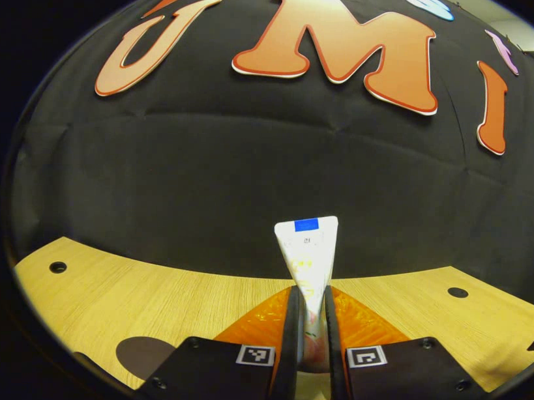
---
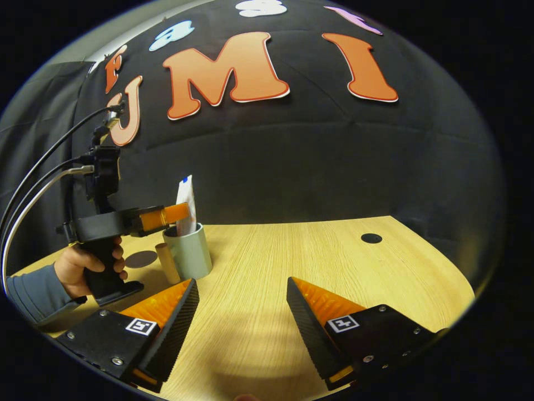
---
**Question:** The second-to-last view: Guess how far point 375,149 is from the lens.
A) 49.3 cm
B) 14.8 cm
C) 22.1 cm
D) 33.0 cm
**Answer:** D) 33.0 cm

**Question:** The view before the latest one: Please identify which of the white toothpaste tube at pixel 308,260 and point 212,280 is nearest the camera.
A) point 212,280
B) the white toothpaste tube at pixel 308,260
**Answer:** B) the white toothpaste tube at pixel 308,260

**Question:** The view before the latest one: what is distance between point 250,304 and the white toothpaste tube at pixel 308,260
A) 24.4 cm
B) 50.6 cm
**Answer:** A) 24.4 cm

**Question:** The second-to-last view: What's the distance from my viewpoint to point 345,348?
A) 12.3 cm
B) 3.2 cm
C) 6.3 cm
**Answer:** C) 6.3 cm

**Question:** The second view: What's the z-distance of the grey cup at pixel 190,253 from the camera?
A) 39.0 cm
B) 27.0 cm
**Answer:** B) 27.0 cm

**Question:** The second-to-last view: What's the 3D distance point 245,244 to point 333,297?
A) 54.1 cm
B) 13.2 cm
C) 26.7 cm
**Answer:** C) 26.7 cm

